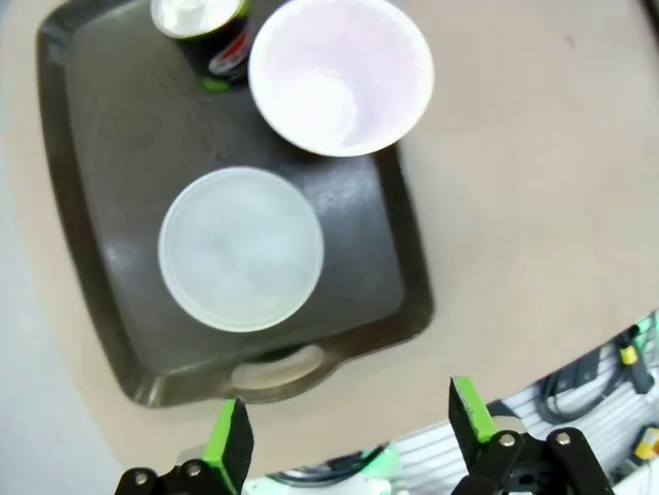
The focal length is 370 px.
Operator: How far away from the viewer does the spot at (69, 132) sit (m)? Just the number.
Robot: 0.252
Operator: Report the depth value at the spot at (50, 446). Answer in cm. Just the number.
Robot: 29.1
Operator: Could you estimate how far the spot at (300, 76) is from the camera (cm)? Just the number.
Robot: 25.7
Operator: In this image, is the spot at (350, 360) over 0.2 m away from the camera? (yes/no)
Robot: Yes.
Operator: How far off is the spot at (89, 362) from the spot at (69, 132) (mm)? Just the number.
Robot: 205
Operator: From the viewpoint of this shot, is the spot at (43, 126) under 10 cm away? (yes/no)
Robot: No.
